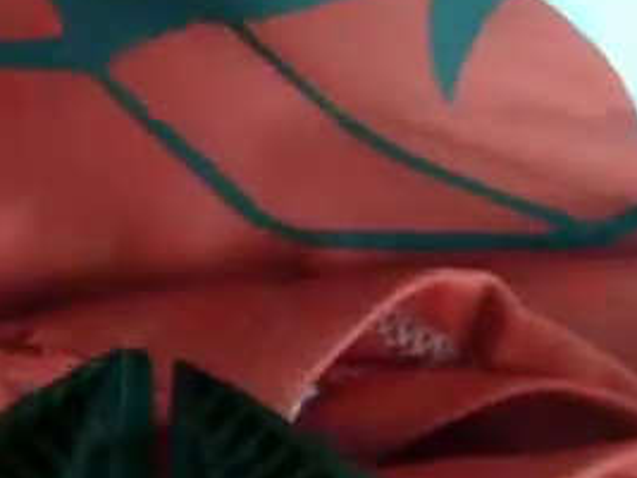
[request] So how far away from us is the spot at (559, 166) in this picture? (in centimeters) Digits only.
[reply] 15.5
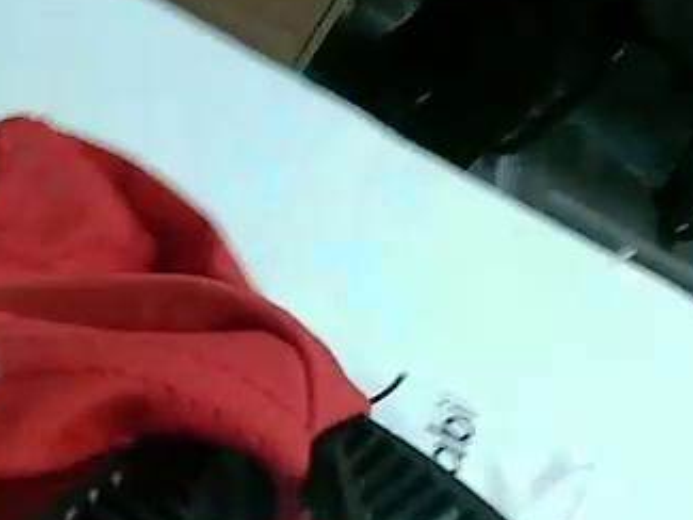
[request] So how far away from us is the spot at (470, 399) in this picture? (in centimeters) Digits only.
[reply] 44.1
